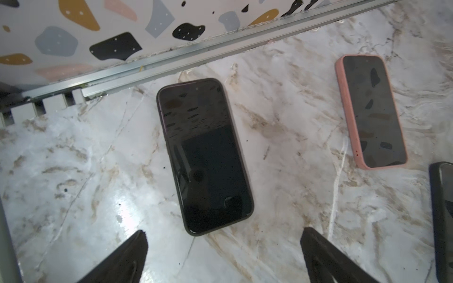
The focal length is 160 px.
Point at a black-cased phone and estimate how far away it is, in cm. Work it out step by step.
Pixel: (204, 156)
Edges: (188, 81), (222, 227)
Size in the image = √((222 − 188)² + (227 − 81)²) = 150 px
Actual size ≈ 15.2 cm
Depth = focal length × actual size ÷ size in the image = 160 × 15.2 ÷ 150 = 16.2 cm
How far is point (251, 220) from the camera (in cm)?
17.5
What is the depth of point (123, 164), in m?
0.164
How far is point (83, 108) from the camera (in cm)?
16.7
